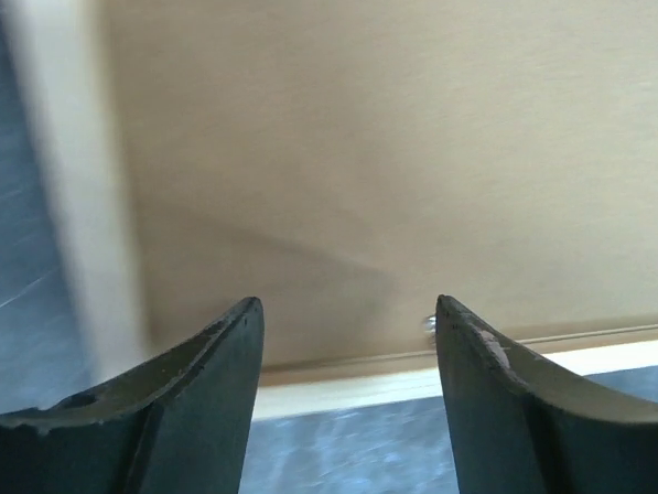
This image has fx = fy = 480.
pixel (129,139) camera range (mm):
142
pixel (196,443) vs pixel (262,162) farther:
pixel (262,162)
foreground pick, pixel (411,400) vs pixel (558,164):
pixel (558,164)
distance from camera to pixel (391,18) (mm):
138
